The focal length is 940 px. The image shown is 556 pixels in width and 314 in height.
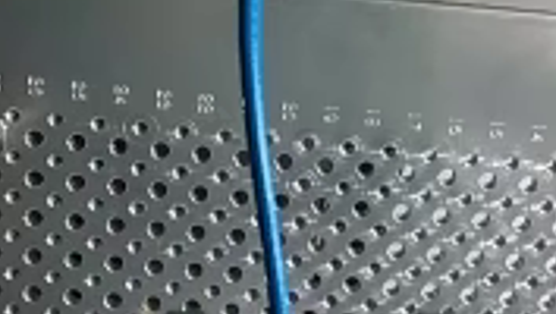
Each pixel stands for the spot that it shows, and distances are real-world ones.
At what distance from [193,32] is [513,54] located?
0.490 feet

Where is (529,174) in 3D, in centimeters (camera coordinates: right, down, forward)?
(12.2, 0.8, 45.8)

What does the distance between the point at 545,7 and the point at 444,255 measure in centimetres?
12.7

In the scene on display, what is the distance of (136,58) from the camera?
448 millimetres

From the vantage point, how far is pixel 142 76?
450mm

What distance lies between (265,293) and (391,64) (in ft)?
0.426

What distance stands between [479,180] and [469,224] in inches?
0.89

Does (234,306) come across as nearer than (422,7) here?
No

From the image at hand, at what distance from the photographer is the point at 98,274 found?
1.551 ft

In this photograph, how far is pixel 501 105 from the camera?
45.1 cm

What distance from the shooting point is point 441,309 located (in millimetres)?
477

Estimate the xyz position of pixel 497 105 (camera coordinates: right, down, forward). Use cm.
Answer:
(10.4, -2.4, 45.1)

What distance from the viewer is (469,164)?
45.8cm

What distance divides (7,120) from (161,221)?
0.086 metres

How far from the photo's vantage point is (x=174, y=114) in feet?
1.490

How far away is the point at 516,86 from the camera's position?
448 mm

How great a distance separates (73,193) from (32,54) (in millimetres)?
68

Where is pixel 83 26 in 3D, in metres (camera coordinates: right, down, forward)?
(-0.090, -0.060, 0.445)

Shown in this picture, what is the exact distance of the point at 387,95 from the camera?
0.450 metres
